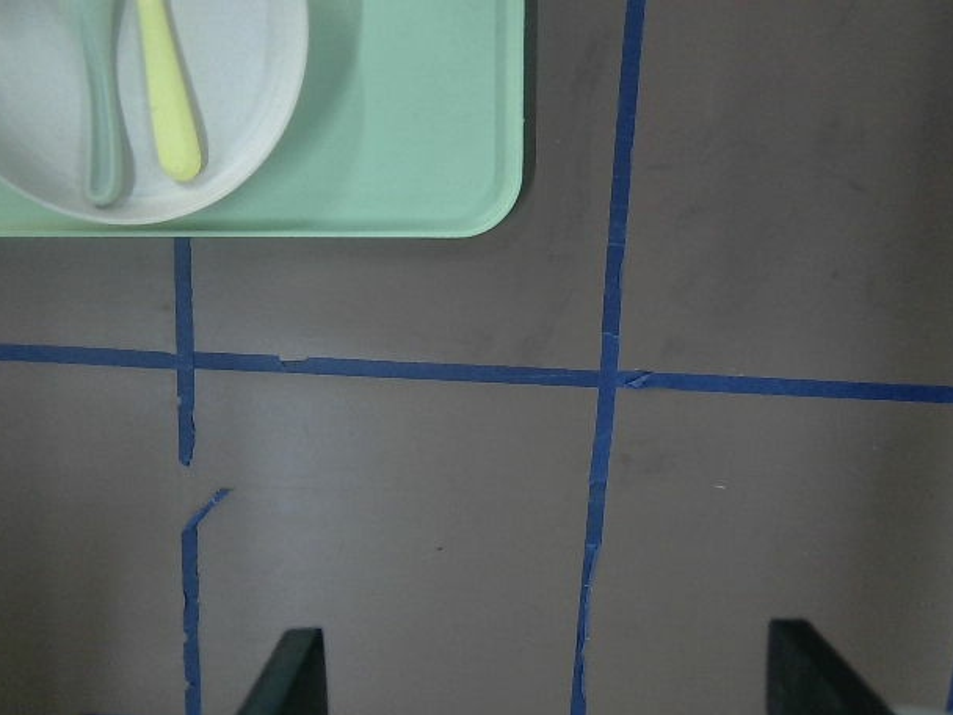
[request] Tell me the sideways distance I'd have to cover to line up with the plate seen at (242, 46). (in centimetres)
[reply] left 14.4 centimetres
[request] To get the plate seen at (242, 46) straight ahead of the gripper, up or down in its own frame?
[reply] up
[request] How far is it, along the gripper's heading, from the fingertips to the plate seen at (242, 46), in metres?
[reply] 0.247 metres
